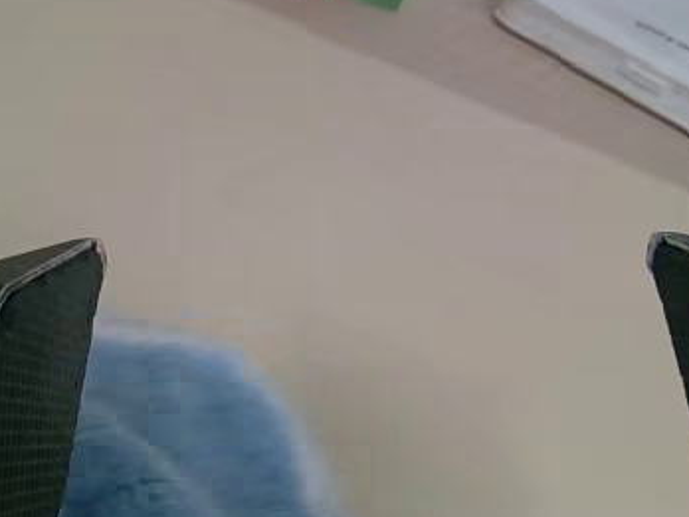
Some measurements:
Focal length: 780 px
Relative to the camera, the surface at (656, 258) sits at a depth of 0.10 m.
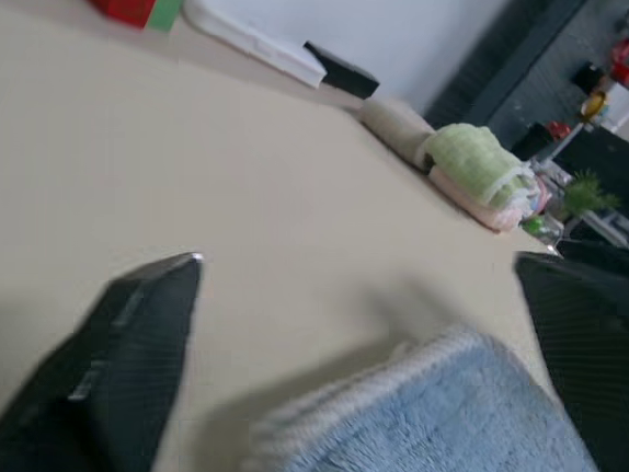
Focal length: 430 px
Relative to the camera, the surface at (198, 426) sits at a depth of 0.12 m.
